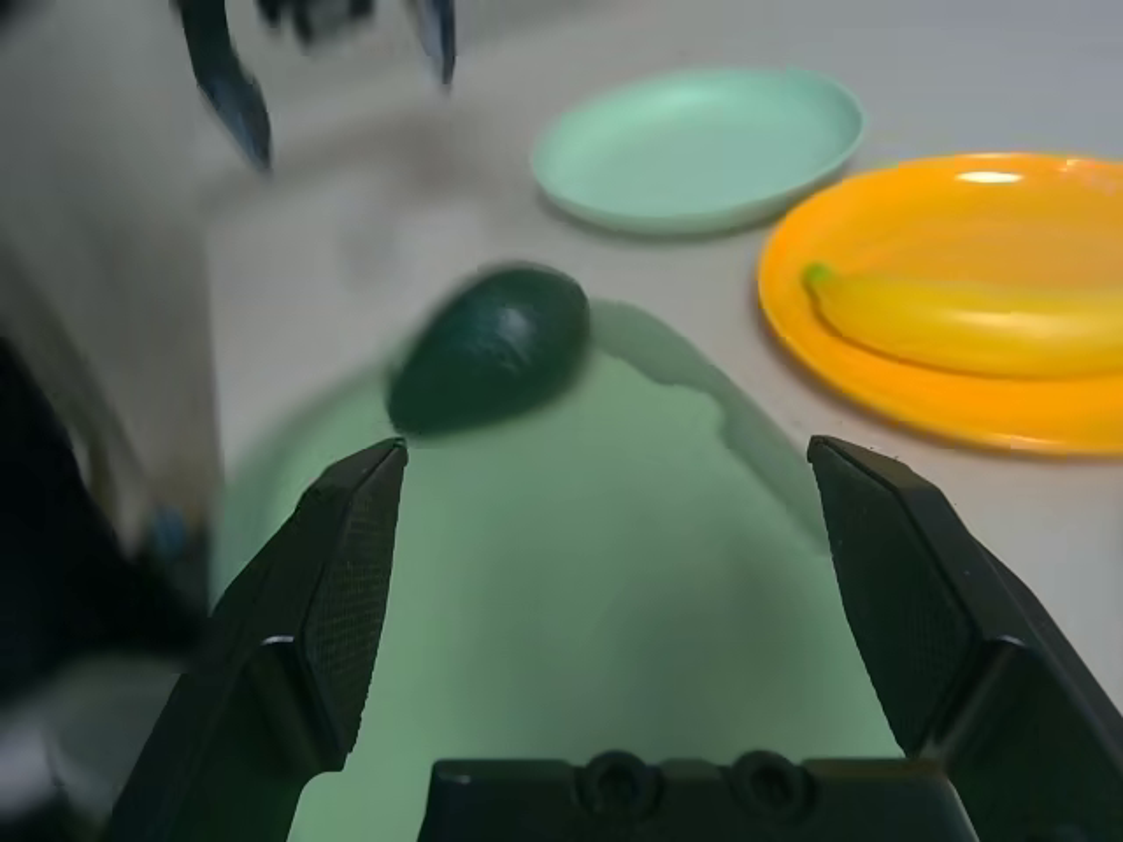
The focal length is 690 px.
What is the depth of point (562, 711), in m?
0.20
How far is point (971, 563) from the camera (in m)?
0.08
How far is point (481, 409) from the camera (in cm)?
28.7
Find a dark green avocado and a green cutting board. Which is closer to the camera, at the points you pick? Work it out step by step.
Dark green avocado: pixel (504, 346), depth ≈ 27.7 cm
Green cutting board: pixel (615, 577), depth ≈ 22.9 cm
Comparison: 22.9 < 27.7
Closer to the camera: green cutting board
